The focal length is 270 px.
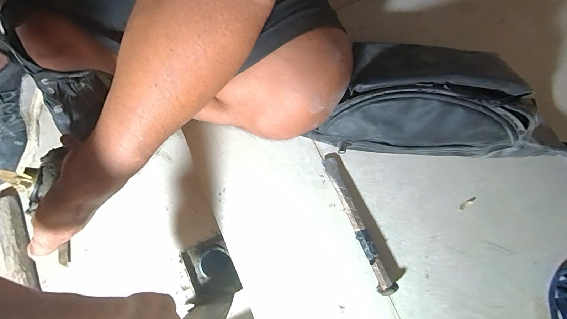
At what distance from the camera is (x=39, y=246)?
0.921 feet

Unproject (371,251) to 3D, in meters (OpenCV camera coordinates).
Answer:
(0.112, 0.118, 0.343)

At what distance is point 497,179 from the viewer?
384 millimetres

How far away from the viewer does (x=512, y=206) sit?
378 millimetres

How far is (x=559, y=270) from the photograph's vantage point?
356mm

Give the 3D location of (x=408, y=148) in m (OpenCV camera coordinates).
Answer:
(0.161, -0.014, 0.346)

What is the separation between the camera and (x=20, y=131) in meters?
0.48

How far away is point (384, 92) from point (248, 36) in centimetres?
18.2

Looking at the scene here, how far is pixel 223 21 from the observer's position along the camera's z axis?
0.20m

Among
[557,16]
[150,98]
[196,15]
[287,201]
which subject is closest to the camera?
[196,15]

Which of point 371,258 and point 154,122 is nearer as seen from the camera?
point 154,122

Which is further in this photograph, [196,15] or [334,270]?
[334,270]

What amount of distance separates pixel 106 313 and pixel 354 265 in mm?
276

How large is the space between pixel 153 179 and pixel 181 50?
1.154 feet

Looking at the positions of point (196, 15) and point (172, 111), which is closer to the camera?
point (196, 15)

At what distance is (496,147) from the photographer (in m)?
0.33

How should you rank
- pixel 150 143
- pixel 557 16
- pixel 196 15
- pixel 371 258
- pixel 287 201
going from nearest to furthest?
pixel 196 15, pixel 150 143, pixel 371 258, pixel 287 201, pixel 557 16

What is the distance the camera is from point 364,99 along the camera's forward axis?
324mm

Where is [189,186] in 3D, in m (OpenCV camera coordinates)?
(-0.174, 0.050, 0.497)

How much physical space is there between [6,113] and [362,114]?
584 millimetres

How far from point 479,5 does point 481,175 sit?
0.30m

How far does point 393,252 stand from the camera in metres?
0.36

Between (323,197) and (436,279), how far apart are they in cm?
18.0
